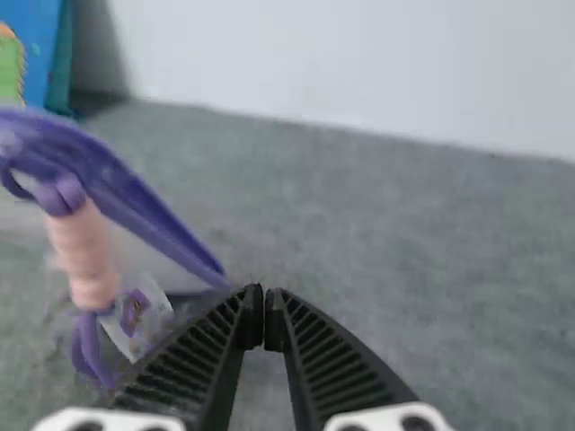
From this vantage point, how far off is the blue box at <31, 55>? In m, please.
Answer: The depth is 0.460 metres.
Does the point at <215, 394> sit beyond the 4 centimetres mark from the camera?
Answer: Yes
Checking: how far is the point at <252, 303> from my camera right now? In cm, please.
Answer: About 11.7 centimetres.
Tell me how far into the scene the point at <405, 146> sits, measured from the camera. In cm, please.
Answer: It's roughly 45.8 centimetres from the lens.
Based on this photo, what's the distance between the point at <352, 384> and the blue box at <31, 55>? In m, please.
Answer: Roughly 0.534 metres.
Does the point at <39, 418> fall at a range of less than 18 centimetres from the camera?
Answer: No
